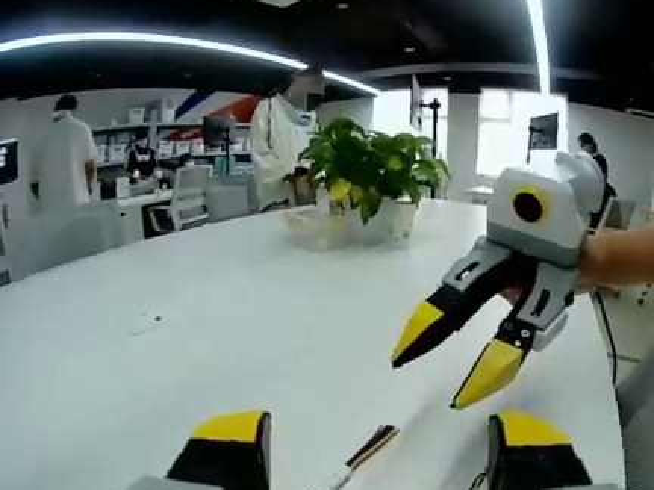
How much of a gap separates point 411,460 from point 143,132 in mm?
5777

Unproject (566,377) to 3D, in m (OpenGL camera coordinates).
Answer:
(0.263, -0.148, -0.260)

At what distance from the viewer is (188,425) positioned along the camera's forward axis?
0.24 meters

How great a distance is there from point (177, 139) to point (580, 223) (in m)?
5.65

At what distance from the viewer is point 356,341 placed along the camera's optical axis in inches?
15.00

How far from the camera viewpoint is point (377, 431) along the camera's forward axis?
231 mm

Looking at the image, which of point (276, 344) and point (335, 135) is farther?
point (335, 135)

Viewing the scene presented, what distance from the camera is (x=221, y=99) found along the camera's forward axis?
523.6 cm

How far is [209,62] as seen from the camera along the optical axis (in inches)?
169.21

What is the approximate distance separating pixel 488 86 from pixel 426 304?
18.381 feet

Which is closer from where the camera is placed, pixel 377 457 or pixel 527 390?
pixel 377 457

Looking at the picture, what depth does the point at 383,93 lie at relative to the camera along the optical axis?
5391 millimetres

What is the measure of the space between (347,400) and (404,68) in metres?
5.45

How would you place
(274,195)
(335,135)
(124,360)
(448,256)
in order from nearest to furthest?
(124,360), (448,256), (335,135), (274,195)

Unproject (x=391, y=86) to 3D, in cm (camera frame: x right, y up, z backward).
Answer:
(106.0, 291.1, -526.5)

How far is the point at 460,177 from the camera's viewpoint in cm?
492.8

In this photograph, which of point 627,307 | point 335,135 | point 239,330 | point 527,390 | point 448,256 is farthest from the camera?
point 627,307

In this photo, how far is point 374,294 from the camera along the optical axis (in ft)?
1.71

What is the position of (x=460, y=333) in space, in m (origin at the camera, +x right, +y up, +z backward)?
(0.173, -0.116, -0.381)

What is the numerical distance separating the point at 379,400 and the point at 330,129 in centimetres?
70.8

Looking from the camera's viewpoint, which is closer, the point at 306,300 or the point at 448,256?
the point at 306,300

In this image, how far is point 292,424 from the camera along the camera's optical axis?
248 millimetres

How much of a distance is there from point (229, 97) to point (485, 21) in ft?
14.40
